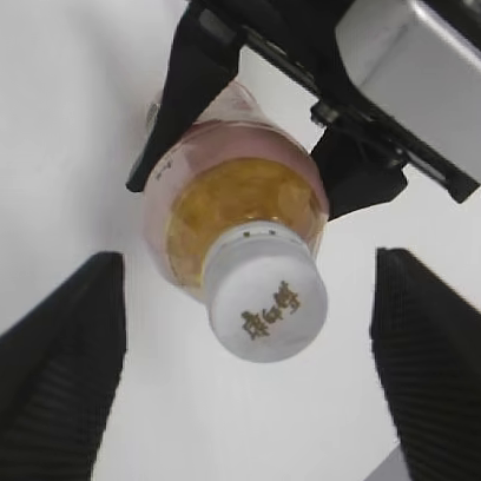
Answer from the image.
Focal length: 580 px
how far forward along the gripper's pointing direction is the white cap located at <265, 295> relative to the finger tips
Still 28 mm.
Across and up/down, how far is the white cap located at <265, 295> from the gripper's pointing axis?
Move 4 mm right and 20 mm down.
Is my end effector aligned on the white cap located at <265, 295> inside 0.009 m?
no
